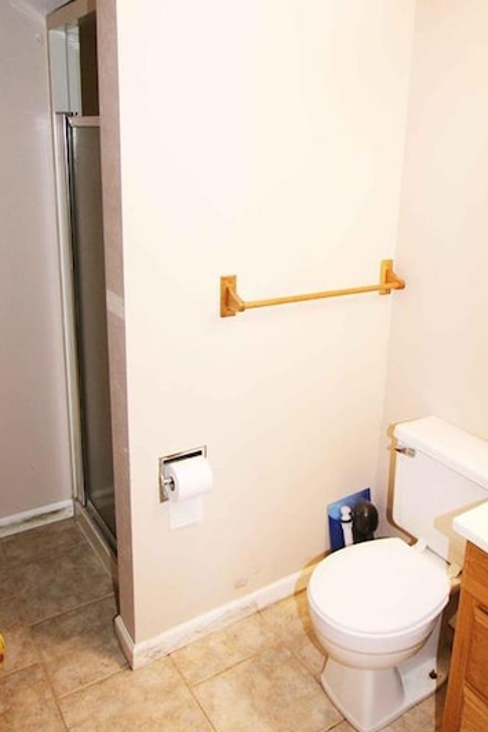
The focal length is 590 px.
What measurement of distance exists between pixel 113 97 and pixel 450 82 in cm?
114

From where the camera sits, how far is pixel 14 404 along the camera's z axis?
278cm

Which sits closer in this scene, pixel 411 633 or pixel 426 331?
pixel 411 633

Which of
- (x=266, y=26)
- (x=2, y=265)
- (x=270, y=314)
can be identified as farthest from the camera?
(x=2, y=265)

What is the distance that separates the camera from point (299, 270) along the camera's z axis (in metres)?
2.09

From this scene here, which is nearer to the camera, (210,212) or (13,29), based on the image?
(210,212)

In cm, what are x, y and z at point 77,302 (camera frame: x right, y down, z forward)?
(-73, -30, 270)

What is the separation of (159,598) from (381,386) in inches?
45.3

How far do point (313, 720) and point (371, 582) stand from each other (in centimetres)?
49

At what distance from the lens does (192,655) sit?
2292 mm

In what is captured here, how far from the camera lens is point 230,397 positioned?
2103mm

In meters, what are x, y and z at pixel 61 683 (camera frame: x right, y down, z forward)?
(-0.60, 1.04, 2.20)

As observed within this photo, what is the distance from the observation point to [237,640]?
2.35 meters

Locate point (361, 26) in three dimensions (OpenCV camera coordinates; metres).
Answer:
(0.41, -1.18, 1.90)

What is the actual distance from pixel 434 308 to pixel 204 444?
3.18ft

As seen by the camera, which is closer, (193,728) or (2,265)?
(193,728)

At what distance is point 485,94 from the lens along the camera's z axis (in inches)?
70.1

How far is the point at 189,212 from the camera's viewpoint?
71.1 inches

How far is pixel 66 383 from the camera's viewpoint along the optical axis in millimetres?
2867

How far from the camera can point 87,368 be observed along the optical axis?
2720 mm

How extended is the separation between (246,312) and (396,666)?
4.01 feet

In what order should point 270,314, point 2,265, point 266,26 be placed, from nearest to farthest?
1. point 266,26
2. point 270,314
3. point 2,265

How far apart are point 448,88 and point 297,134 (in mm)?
565
